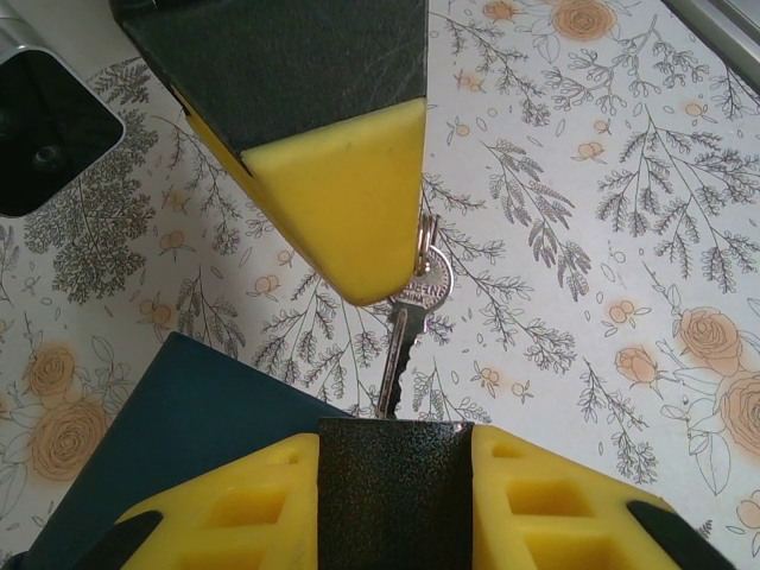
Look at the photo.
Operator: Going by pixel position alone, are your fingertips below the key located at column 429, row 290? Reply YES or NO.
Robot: YES.
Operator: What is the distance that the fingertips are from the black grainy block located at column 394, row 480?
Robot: That's about 8 mm.
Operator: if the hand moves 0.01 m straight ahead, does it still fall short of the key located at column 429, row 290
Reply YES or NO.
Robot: YES
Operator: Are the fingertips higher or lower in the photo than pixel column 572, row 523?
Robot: The fingertips are higher in the photo.
